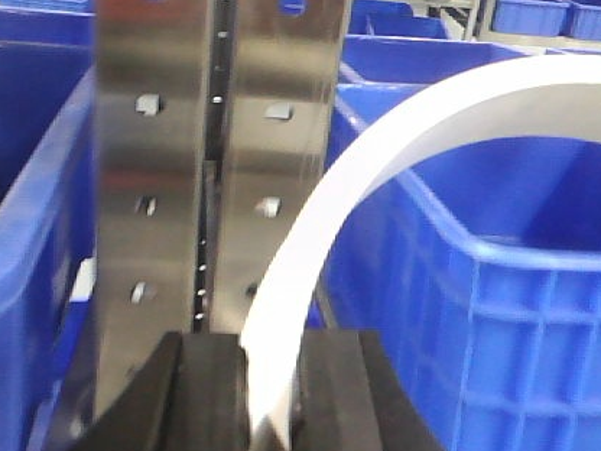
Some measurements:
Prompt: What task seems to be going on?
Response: A gripper seems to be handling a curved white piece near some blue bins.

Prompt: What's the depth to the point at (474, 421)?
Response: 0.359 metres

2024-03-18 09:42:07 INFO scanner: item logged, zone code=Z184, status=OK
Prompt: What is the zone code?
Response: Z184

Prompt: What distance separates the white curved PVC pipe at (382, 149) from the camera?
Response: 0.141 metres

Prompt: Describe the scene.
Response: A curved white tube-like piece arcs up from dark gripper jaws at the bottom of the view. Behind it are large blue plastic bins and two upright metal strips with fasteners, with more blue containers in the background.

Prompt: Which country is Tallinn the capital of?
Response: Estonia

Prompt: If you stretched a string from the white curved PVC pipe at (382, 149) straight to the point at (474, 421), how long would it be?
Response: 0.252 metres

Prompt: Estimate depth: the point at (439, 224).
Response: 0.365 metres

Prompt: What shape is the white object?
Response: It is a long, narrow strip bent into a smooth arc.

